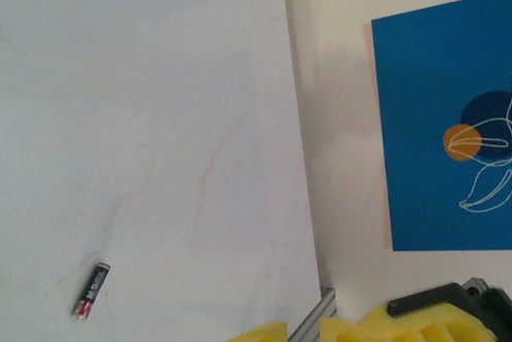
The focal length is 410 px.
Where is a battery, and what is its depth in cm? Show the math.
Location: (85, 302)
Opposite edges: (78, 318), (103, 263)
Size in the image = sqrt((103 - 78)^2 + (318 - 263)^2) = 60 px
Physical size: about 4.3 cm
Depth = focal length * physical size / size in the image = 410 * 4.3 / 60 = 29.4 cm
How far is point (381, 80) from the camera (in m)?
0.712
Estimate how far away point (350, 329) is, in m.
0.084
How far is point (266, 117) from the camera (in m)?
0.593
